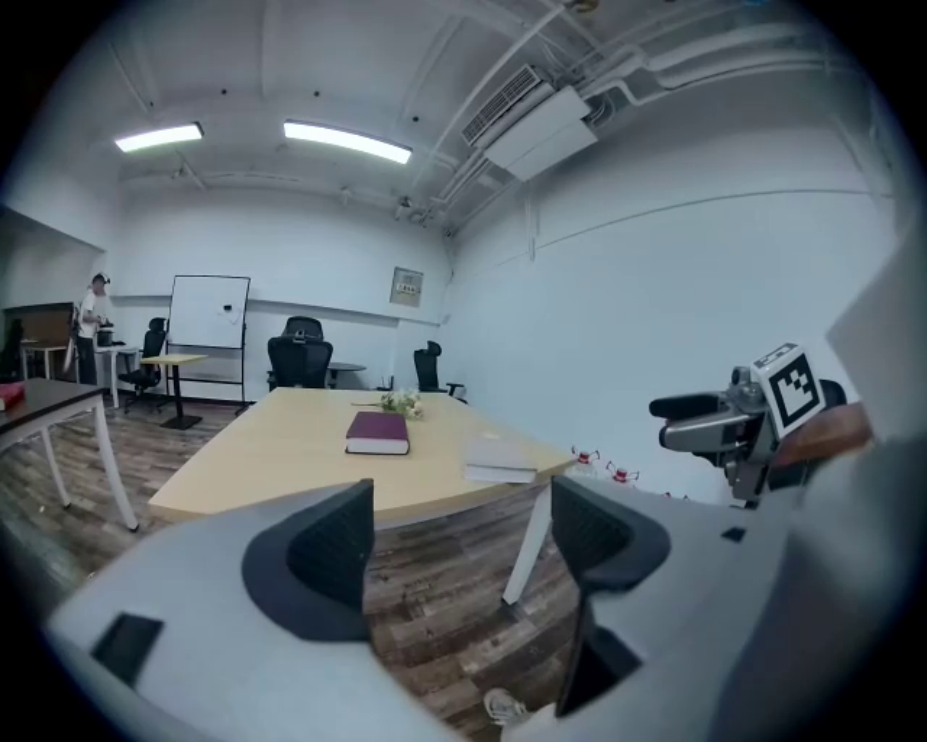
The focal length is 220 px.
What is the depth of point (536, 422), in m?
1.793
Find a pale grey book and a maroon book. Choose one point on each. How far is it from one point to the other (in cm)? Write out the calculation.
Pale grey book: pixel (498, 461), depth ≈ 47.7 cm
Maroon book: pixel (377, 434), depth ≈ 52.9 cm
Offset across the image ≈ 30.7 cm
Depth offset = 52.9 - 47.7 = 5.2 cm
Distance = √(offset across the image² + depth offset²) = √(30.7² + 5.2²) = 31.1 cm
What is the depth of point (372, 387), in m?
3.156
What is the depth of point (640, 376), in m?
1.101
